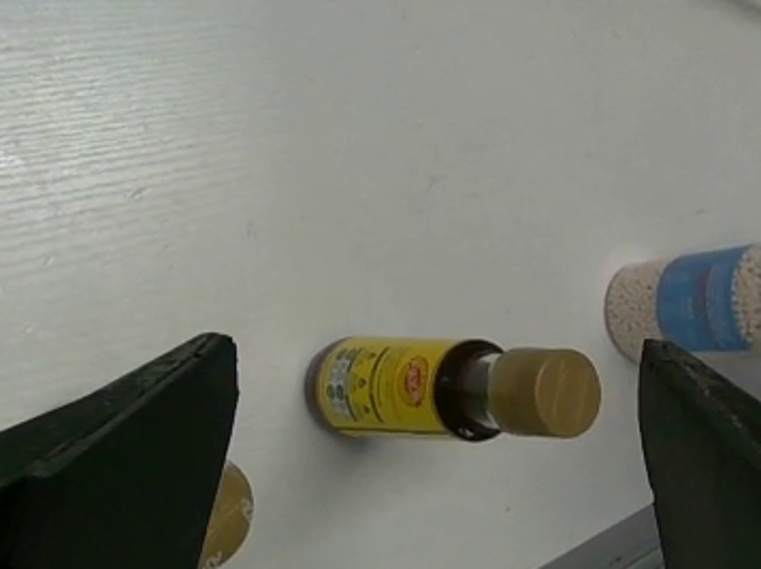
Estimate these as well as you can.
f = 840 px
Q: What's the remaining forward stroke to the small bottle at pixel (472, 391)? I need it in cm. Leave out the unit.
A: 6.3
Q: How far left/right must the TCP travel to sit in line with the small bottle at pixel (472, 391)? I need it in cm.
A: 0.8 right
